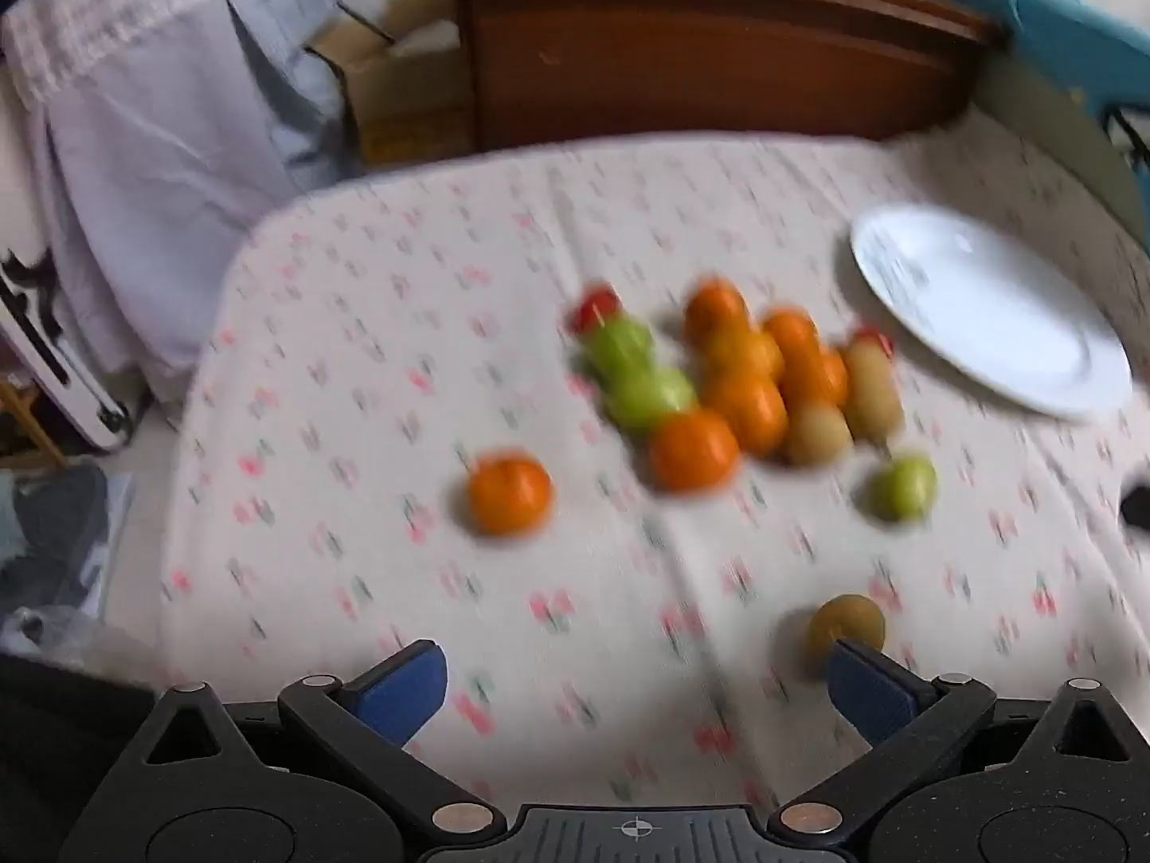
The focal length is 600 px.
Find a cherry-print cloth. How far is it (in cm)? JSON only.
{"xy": [391, 337], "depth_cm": 27.3}
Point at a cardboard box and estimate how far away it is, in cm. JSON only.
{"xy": [400, 67], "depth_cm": 44.1}
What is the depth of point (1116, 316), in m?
0.30
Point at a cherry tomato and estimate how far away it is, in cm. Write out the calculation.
Position in the image: (599, 304)
Edges: (567, 323), (615, 293)
Apparent size = √((615 - 567)² + (323 - 293)²) = 57 px
True size ≈ 2.7 cm
Depth = focal length · true size / apparent size = 600 · 2.7 / 57 = 28.4 cm
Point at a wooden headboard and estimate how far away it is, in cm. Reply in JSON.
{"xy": [577, 45], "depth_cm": 36.5}
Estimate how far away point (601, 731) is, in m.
0.18
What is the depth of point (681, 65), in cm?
38.7
